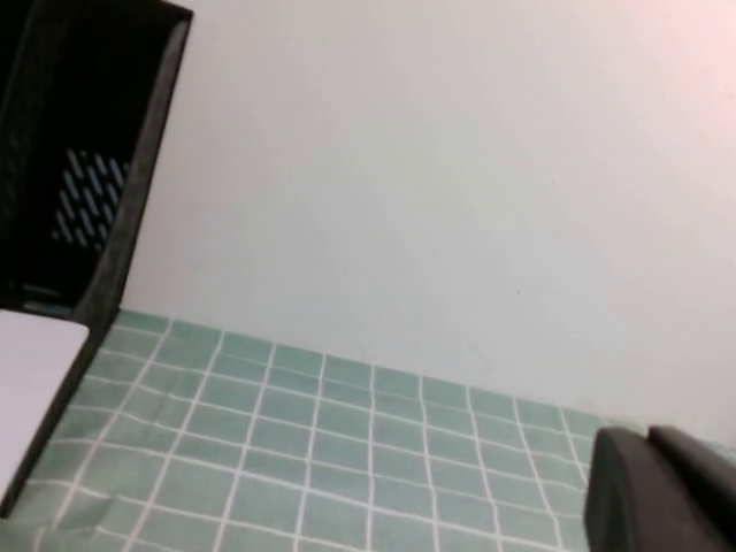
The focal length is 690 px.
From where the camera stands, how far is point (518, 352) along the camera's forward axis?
2.097 feet

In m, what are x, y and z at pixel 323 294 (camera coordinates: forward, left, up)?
(0.606, 0.031, -0.010)

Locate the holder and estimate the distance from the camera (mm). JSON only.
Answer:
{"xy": [105, 151], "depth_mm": 543}

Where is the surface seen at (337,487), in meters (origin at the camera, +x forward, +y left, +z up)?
(0.484, 0.015, -0.141)

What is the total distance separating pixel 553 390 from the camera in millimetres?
659

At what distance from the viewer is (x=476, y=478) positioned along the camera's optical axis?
1.757 feet

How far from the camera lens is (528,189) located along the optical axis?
57.6 centimetres

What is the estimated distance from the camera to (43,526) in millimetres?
387

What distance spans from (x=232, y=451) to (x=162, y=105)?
26.6 cm

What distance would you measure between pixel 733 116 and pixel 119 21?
47.8cm

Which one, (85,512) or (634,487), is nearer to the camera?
(634,487)

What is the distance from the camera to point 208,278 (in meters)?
0.59

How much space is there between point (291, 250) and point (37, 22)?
24.9cm

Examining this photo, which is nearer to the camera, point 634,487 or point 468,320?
point 634,487

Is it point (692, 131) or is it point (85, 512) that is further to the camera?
point (692, 131)

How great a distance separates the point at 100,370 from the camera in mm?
518

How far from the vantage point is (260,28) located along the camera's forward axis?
517 mm

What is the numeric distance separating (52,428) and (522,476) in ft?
1.14
